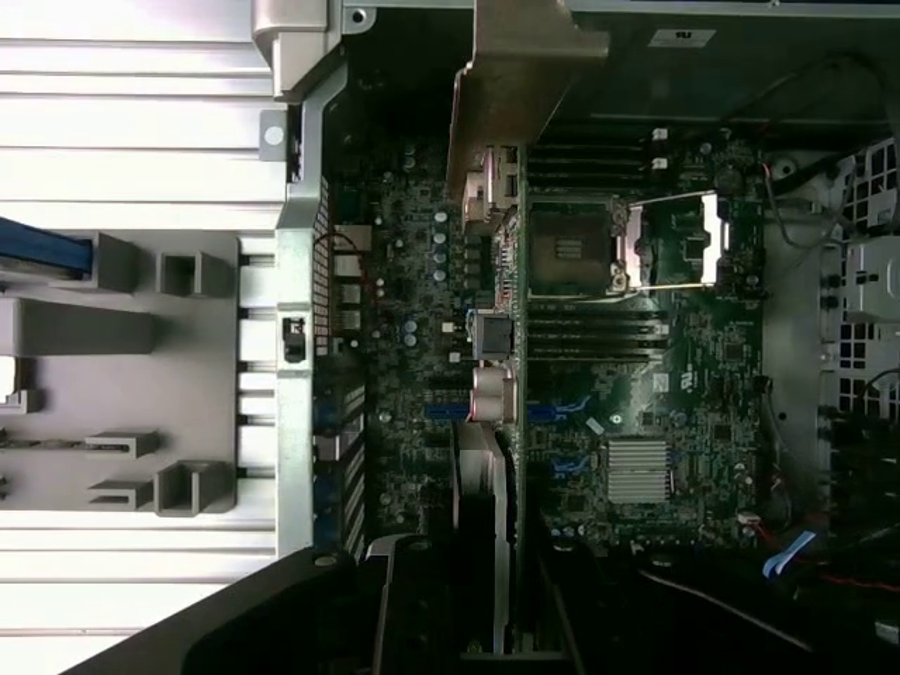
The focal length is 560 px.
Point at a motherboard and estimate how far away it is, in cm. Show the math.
Pixel: (633, 436)
Opposite edges: (358, 344), (760, 337)
Size in the image = sqrt((760 - 358)^2 + (344 - 337)^2) = 402 px
Actual size: about 29.0 cm
Distance from the camera = focal length * actual size / size in the image = 560 * 29.0 / 402 = 40.4 cm
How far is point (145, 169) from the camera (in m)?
0.411
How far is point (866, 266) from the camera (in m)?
0.319
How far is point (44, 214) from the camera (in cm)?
41.1
